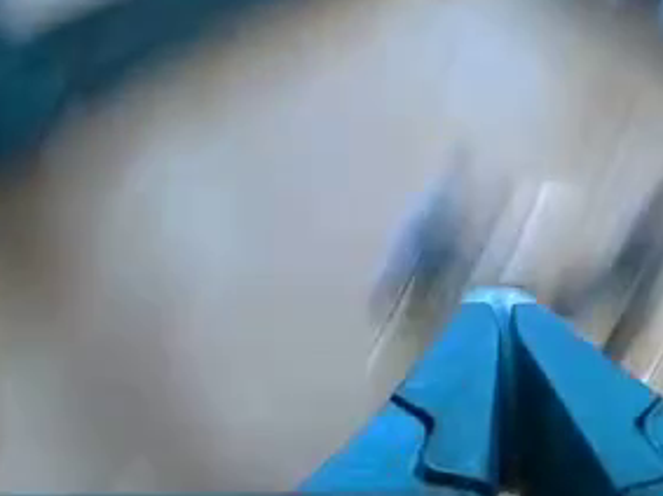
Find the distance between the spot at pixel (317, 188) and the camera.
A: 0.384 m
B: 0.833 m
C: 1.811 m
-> A
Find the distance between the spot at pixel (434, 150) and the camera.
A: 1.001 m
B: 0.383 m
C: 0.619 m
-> B
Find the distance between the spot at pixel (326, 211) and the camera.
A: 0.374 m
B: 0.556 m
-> A
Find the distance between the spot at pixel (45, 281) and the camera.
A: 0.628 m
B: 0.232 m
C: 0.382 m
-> C
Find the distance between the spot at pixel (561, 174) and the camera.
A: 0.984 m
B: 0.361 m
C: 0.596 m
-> B
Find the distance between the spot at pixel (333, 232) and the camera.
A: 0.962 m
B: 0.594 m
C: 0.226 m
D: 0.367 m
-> D
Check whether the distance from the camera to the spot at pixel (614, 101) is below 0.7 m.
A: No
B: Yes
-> B
